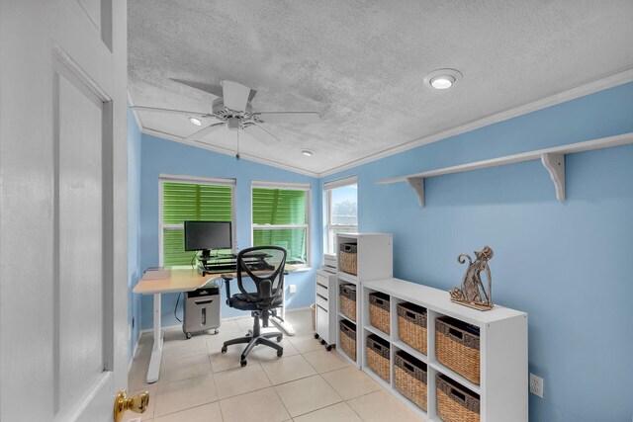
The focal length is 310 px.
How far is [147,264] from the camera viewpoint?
3.69 meters

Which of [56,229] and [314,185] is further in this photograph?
[314,185]

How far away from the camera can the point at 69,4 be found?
504mm

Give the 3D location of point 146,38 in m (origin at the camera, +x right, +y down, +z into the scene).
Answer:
(-0.93, -0.95, 1.69)

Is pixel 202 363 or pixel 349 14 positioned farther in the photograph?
pixel 202 363

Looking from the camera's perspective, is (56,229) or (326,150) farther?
(326,150)

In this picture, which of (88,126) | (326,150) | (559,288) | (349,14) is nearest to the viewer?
(88,126)

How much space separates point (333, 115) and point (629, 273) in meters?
1.99

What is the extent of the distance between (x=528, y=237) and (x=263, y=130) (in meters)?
2.02

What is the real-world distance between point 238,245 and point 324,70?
9.62 feet

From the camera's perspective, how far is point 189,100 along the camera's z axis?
2.54 metres

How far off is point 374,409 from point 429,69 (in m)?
2.27

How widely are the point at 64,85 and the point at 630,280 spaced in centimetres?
224

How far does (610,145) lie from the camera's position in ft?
4.99

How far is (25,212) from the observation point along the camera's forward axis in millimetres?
384

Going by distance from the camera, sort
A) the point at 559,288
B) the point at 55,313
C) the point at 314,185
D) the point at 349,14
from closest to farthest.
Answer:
the point at 55,313 < the point at 349,14 < the point at 559,288 < the point at 314,185

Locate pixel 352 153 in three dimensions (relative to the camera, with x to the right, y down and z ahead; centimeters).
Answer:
(41, -65, 346)

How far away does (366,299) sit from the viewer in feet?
9.17

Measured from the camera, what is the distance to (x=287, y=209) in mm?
4645

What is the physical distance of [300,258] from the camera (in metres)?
4.79

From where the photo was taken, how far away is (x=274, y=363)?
289 cm

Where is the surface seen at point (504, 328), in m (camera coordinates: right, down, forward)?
(1.08, 0.67, 1.76)

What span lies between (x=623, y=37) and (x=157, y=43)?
221 centimetres
